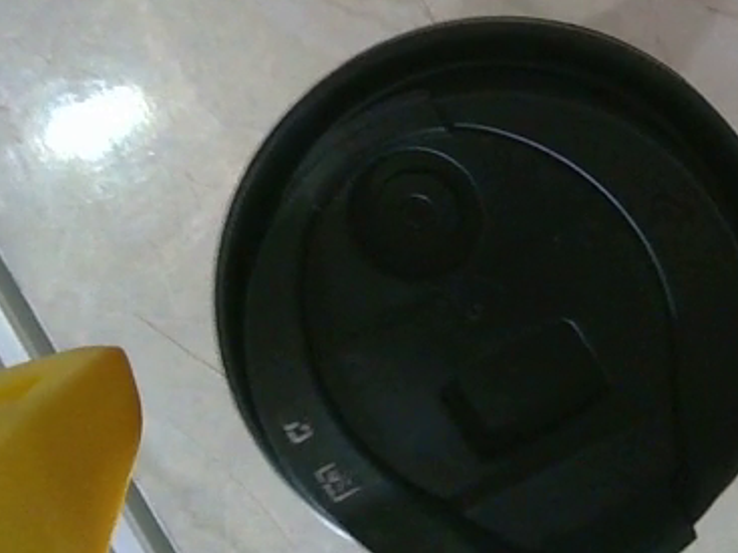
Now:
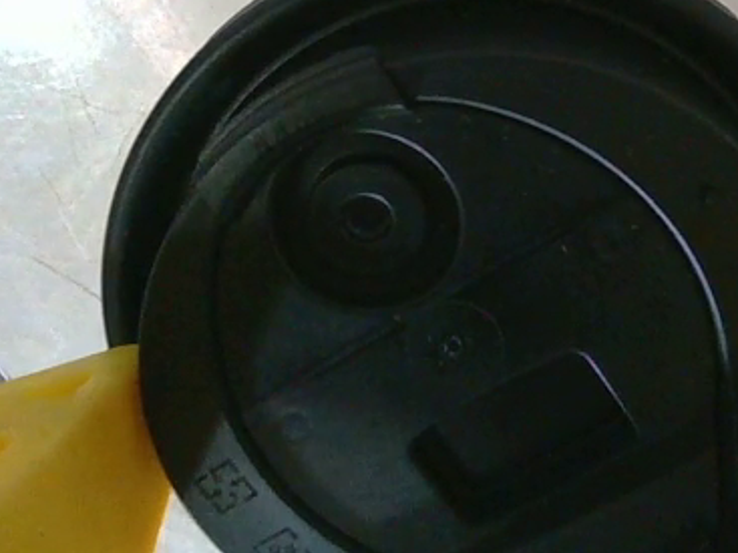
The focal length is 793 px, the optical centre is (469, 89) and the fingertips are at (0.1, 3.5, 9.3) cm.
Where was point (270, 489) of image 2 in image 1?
[333, 424]
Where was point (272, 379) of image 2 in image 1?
[341, 333]
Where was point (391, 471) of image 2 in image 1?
[424, 413]
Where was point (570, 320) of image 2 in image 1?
[561, 295]
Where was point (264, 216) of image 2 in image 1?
[344, 209]
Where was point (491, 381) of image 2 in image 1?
[503, 339]
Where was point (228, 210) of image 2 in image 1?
[319, 201]
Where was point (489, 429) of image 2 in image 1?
[506, 384]
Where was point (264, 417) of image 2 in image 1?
[332, 364]
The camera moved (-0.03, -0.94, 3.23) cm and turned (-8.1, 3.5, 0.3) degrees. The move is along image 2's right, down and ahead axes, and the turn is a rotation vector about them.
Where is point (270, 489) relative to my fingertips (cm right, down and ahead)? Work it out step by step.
Match in image 1: (333, 424)
Lens distortion: small
Without the rotation = (333, 424) rotated by (8.1, -3.5, -0.3) degrees = (292, 302)
Disparity in y = 302 - 489 = -187 px
Pixels from centre = 302 - 89 = 213 px
Depth = (focal length * move down - pixels from centre * move ahead) / disparity = (793 * (-0.94) - 213 * 3.23) / (-187) = (-745.42 - 687.99) / (-187) = -1433.41 / (-187) = 7.7 cm
Right of the camera = (x - centre x) * depth / focal length = (270 - 469) * 7.7 / 793 = -1.9 cm
Down from the camera = (y - centre y) * depth / focal length = (489 - 89) * 7.7 / 793 = 3.9 cm
From the fingertips = (right, down, depth) - fingertips = (-1.9, 3.9, 7.7) - (0.1, 3.5, 9.3) = (-2.0, 0.4, -1.6) cm
Between the fingers? maybe
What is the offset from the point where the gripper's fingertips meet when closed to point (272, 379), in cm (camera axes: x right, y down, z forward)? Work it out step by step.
Match in image 1: (341, 333)
Lens distortion: small
Without the rotation = (341, 333) rotated by (8.1, -3.5, -0.3) degrees = (297, 217)
Disparity in y = 217 - 379 = -162 px
Pixels from centre = 217 - 89 = 128 px
Depth = (focal length * move down - pixels from centre * move ahead) / disparity = (793 * (-0.94) - 128 * 3.23) / (-162) = (-745.42 - 413.44) / (-162) = -1158.86 / (-162) = 7.2 cm
Right of the camera = (x - centre x) * depth / focal length = (272 - 469) * 7.2 / 793 = -1.8 cm
Down from the camera = (y - centre y) * depth / focal length = (379 - 89) * 7.2 / 793 = 2.6 cm
From the fingertips = (right, down, depth) - fingertips = (-1.8, 2.6, 7.2) - (0.1, 3.5, 9.3) = (-1.9, -0.9, -2.1) cm
Between the fingers? maybe
